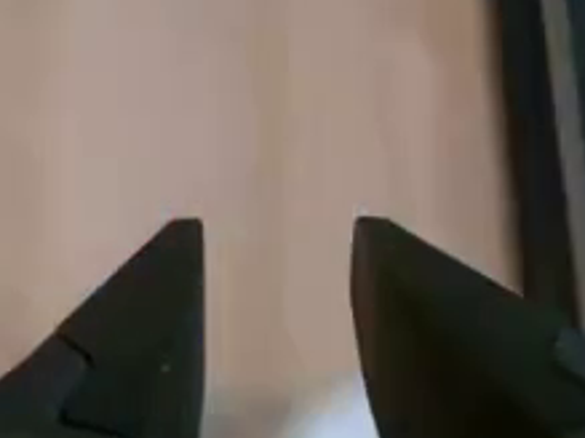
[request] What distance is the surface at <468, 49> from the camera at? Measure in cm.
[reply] Around 39 cm.
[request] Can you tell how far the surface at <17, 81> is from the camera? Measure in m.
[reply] Around 0.29 m.
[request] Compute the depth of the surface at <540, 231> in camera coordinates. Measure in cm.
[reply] Around 36 cm.
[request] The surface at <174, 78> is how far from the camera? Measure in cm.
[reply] Around 30 cm.
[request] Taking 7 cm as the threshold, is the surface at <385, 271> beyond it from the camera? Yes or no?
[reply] Yes.
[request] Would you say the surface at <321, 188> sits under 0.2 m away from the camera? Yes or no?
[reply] No.
